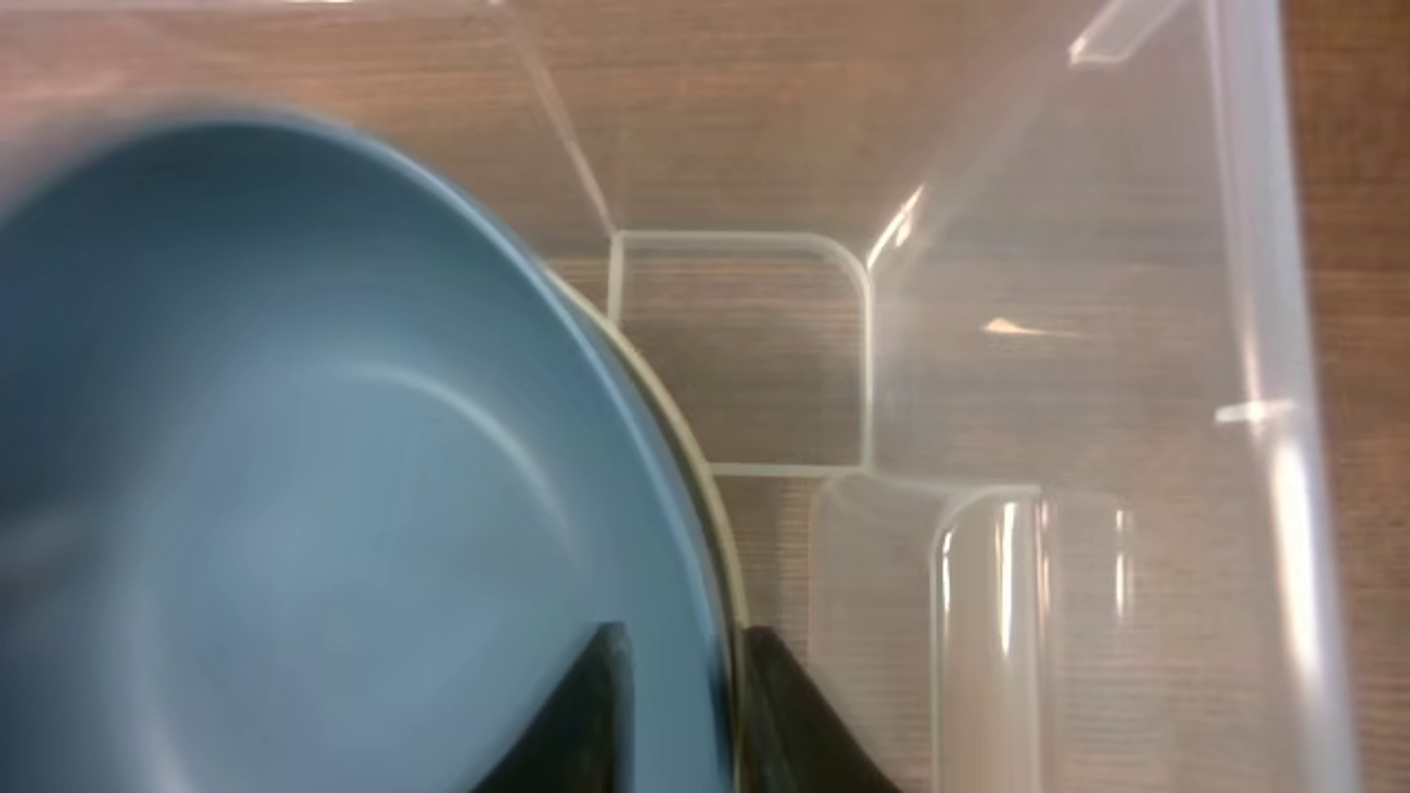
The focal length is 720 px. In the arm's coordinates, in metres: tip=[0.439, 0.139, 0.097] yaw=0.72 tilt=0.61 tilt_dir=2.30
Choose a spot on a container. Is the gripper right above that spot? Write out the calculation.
Container: pixel (917, 212)
Going straight down, the gripper lands at: (702, 590)
Error right in the picture ≈ 0.065 m
Error up in the picture ≈ 0.111 m
Picture right, in the arm's axes = (cos(yaw), sin(yaw)) = (cos(0.72), sin(0.72)) = (0.752, 0.659)
Picture up, in the arm's axes = (-sin(yaw), cos(yaw)) = (-0.659, 0.752)
Move = error right × picture right + error up × picture up = 0.065 × (0.752, 0.659) + 0.111 × (-0.659, 0.752) = (-0.024, 0.126) m
Goal = tip + move = (0.439, 0.139) + (-0.024, 0.126) = (0.415, 0.265) m
Length of the move = √((-0.024)² + 0.126²) = 0.128 m
Lined up (within 0.02 m)? 0.128 ≥ 0.02, so no
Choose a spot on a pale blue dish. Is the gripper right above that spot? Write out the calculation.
Pale blue dish: pixel (344, 496)
Going straight down, the gripper lands at: (702, 590)
Error right in the picture ≈ -0.077 m
Error up in the picture ≈ 0.023 m
Picture right, in the arm's axes = (cos(yaw), sin(yaw)) = (cos(0.72), sin(0.72)) = (0.752, 0.659)
Picture up, in the arm's axes = (-sin(yaw), cos(yaw)) = (-0.659, 0.752)
Move = error right × picture right + error up × picture up = -0.077 × (0.752, 0.659) + 0.023 × (-0.659, 0.752) = (-0.073, -0.033) m
Goal = tip + move = (0.439, 0.139) + (-0.073, -0.033) = (0.366, 0.106) m
Length of the move = √((-0.073)² + (-0.033)²) = 0.080 m
Lined up (within 0.02 m)? 0.080 ≥ 0.02, so no
